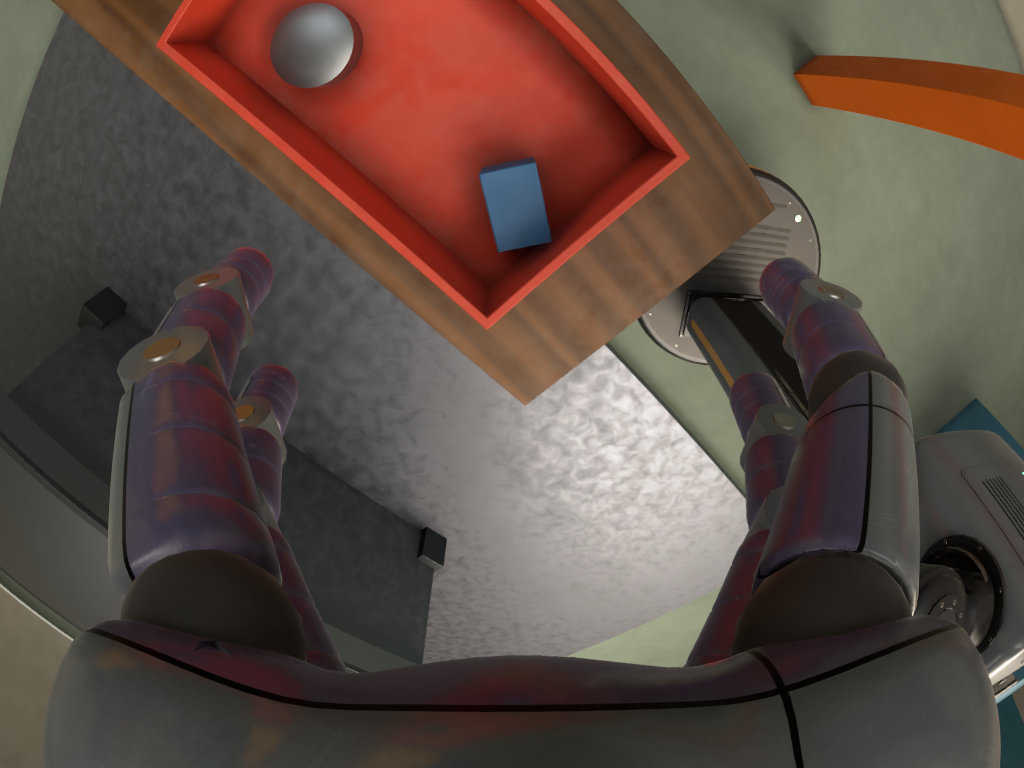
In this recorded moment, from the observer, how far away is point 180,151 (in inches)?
45.67

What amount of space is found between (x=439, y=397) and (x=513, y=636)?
71.45 inches

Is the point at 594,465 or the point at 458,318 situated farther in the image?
the point at 594,465

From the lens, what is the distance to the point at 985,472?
37.7 centimetres

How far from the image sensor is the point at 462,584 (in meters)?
2.348

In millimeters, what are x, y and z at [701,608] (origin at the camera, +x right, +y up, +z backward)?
(1187, -1406, -2670)

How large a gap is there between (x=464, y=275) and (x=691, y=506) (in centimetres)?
182.6

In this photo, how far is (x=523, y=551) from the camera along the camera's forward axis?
7.148ft

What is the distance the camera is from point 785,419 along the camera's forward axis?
13.6cm

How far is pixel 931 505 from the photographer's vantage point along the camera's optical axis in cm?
38.3

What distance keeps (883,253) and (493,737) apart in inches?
78.88

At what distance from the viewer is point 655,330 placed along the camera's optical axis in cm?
130.6

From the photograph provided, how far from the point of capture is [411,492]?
1.957m

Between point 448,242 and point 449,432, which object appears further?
point 449,432

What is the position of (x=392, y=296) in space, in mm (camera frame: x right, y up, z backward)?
(-372, 272, -1468)

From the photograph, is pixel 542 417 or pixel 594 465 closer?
pixel 542 417

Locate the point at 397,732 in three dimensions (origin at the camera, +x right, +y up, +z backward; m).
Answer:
(-0.007, -0.023, -0.026)

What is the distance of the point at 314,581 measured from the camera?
1.518 meters

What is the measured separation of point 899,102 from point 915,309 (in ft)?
3.790

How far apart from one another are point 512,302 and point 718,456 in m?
1.717

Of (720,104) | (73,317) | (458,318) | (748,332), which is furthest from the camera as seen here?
(73,317)

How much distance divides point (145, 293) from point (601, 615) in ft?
9.002

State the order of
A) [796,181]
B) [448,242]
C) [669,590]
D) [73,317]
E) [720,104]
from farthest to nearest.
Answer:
1. [669,590]
2. [73,317]
3. [796,181]
4. [720,104]
5. [448,242]
